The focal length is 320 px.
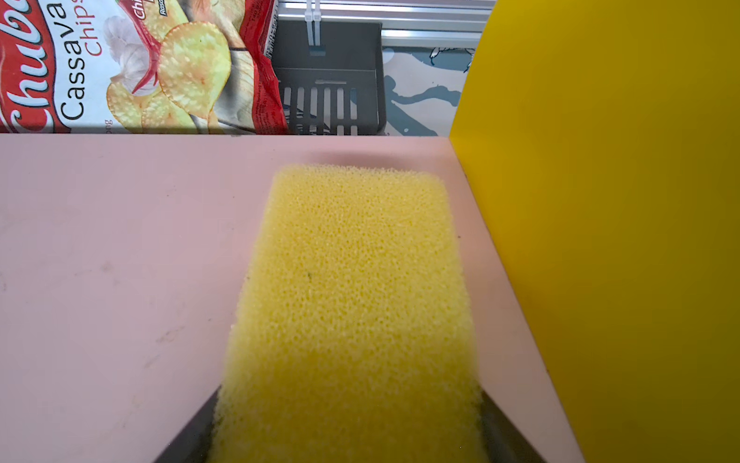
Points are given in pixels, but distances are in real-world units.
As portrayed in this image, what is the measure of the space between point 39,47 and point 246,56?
170 mm

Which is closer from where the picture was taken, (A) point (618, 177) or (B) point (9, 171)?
(A) point (618, 177)

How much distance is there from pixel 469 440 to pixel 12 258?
178 mm

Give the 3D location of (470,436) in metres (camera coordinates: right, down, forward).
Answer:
(0.024, 0.046, 0.081)

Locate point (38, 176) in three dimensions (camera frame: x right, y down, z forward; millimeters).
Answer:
(-166, -26, 146)

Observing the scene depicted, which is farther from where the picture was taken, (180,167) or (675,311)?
(180,167)

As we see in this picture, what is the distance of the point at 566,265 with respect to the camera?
0.107 m

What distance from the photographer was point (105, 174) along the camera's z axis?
0.151 meters

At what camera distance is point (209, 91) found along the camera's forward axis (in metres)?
0.248

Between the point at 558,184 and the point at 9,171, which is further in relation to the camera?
the point at 9,171

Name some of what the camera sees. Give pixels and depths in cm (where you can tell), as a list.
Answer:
- yellow side wall (657,178): 7.8 cm
- yellow sponge (355,274)

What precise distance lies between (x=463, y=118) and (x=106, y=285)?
0.601ft

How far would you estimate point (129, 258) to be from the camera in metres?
0.126

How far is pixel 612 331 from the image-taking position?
92 millimetres

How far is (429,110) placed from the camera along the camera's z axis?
434 mm

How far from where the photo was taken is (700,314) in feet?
0.235

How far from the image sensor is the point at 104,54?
0.780 ft

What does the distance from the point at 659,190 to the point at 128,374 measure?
15.8cm
